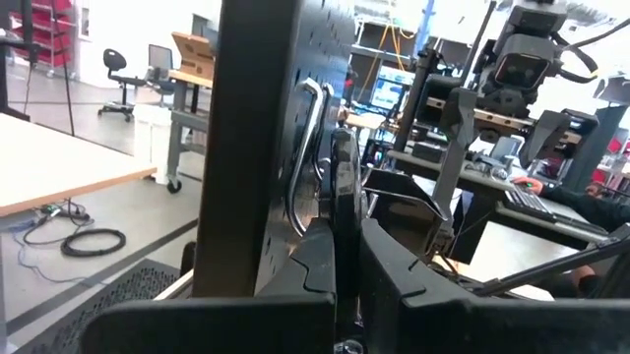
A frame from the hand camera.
Tell me the distance from the viewpoint to the point at 364,263. Use mm. Just the number.
Answer: 81
The point at 105,254: more than 4000 millimetres from the lens or not? (yes/no)
Answer: No
So how much further back is the point at 169,192 than the point at 207,293, then in mm? Just the number.
Answer: 2597
Distance from the point at 105,254 to the point at 325,250 in mm? Just the number.
Answer: 2080
